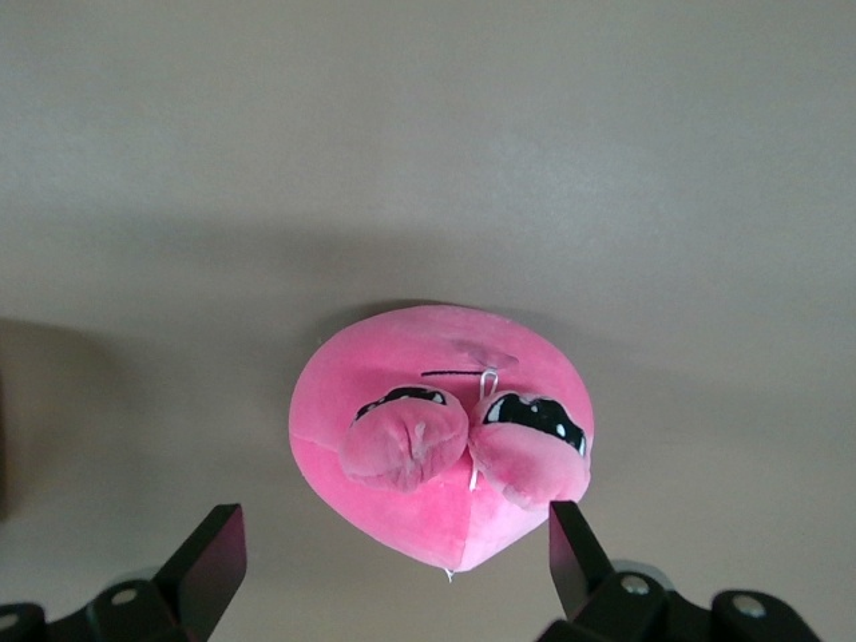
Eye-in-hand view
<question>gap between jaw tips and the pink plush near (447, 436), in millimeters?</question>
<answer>47 mm, roughly.</answer>
